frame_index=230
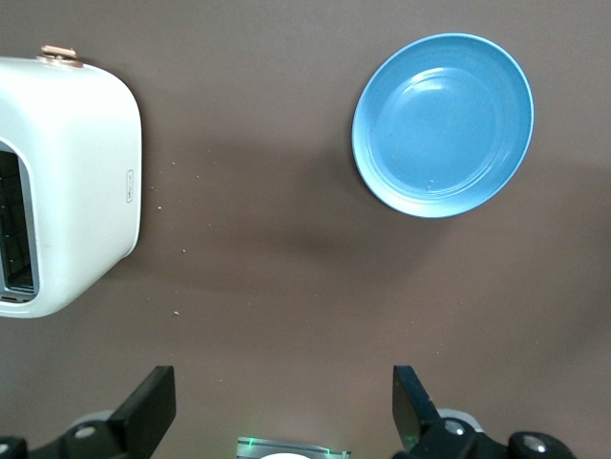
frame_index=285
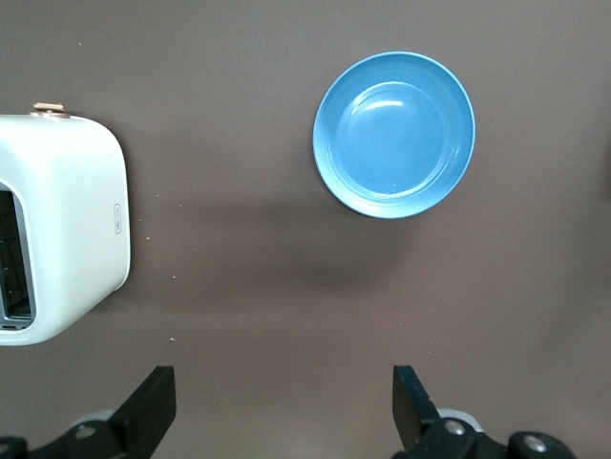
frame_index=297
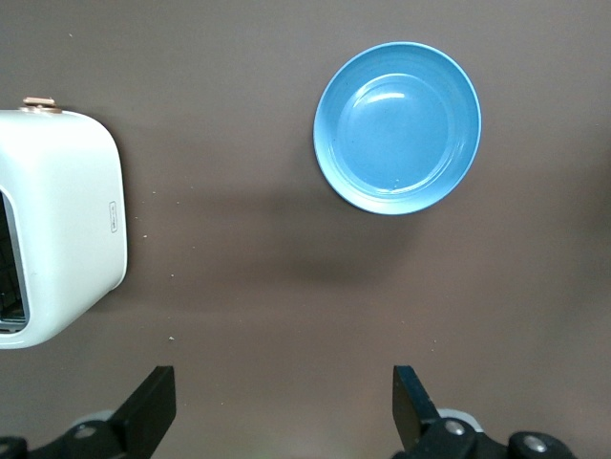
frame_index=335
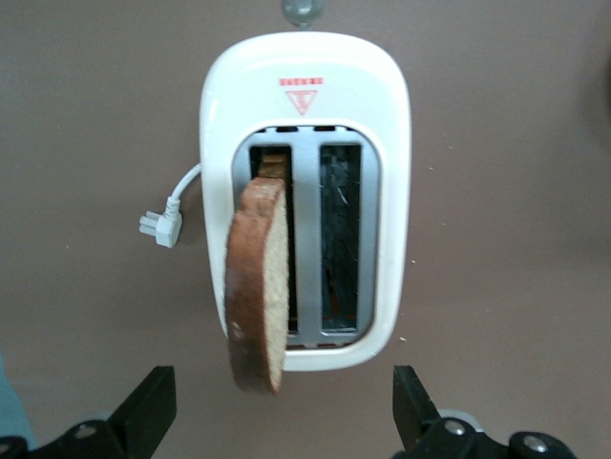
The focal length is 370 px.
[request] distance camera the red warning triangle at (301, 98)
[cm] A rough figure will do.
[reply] 20
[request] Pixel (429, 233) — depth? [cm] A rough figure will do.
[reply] 41
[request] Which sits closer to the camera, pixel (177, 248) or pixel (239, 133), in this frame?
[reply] pixel (239, 133)
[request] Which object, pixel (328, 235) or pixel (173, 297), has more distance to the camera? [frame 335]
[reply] pixel (173, 297)
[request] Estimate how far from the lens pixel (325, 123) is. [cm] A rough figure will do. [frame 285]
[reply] 45
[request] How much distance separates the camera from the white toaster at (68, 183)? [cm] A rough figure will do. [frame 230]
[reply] 31
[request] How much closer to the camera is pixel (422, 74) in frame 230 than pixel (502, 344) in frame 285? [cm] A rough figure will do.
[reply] 16
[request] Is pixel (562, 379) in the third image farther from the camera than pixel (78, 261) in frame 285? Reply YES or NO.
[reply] YES
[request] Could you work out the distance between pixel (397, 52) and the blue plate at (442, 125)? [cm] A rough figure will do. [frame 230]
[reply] 10
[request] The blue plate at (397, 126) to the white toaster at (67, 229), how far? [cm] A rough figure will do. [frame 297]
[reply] 38
